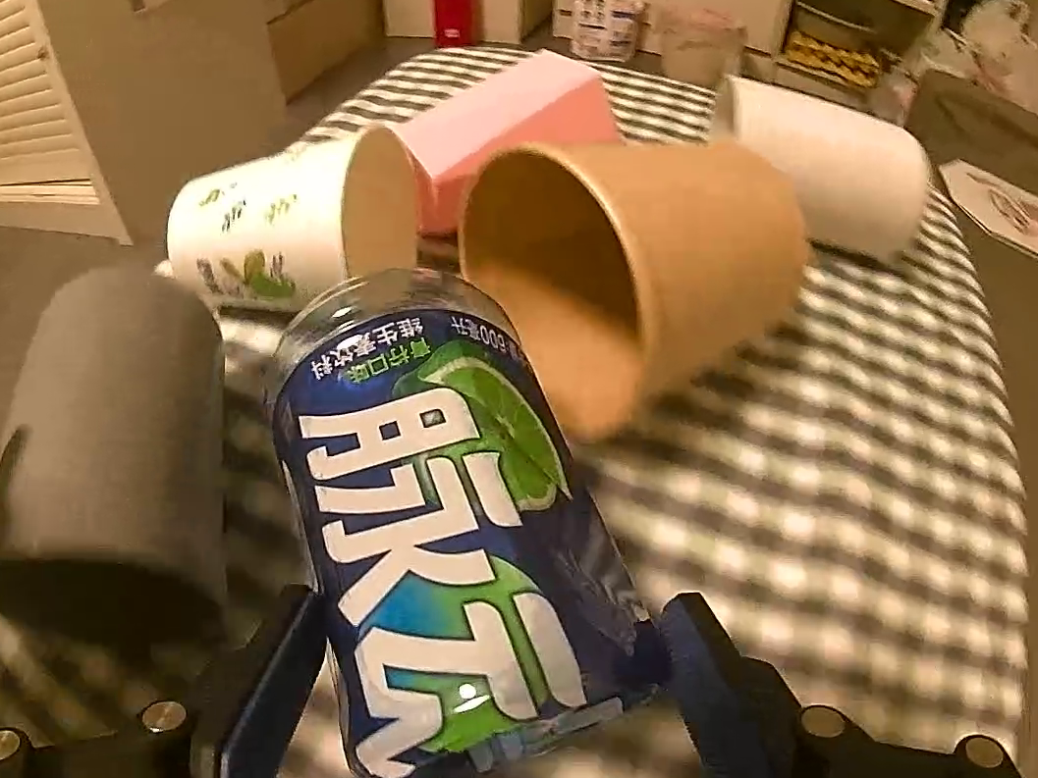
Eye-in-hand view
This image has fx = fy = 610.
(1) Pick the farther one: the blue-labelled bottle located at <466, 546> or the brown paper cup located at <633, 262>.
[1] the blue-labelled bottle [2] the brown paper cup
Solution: [2]
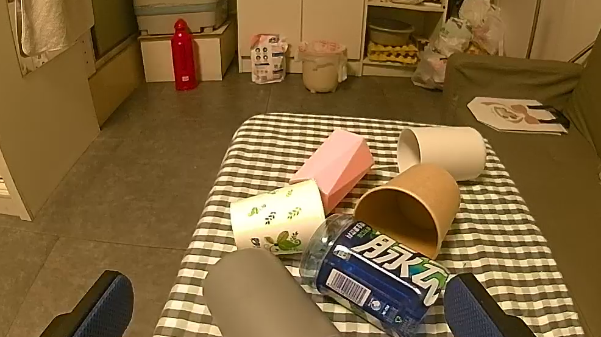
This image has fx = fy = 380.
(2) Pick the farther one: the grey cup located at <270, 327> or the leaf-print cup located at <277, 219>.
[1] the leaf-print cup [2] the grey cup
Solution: [1]
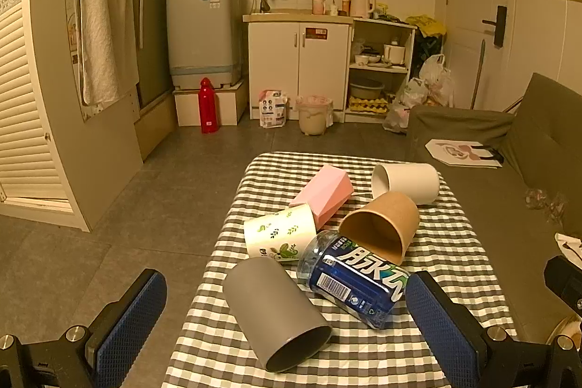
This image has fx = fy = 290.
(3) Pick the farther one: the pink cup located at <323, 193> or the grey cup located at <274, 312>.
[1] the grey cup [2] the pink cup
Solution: [2]
